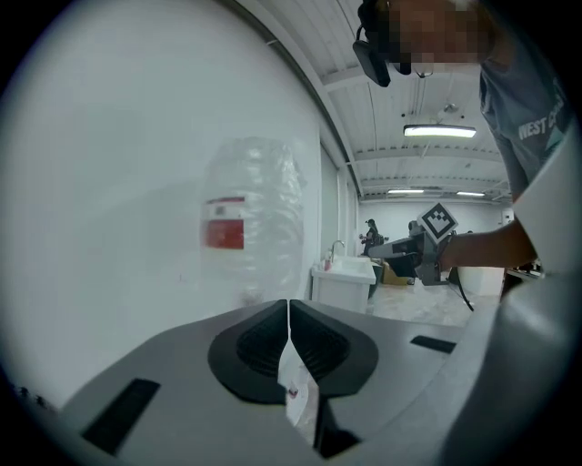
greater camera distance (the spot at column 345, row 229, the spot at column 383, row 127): the spot at column 345, row 229
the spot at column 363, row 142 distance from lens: 7 ft
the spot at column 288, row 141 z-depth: 3 ft
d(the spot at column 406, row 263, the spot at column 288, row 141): 3 ft
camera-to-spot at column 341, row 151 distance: 7 ft
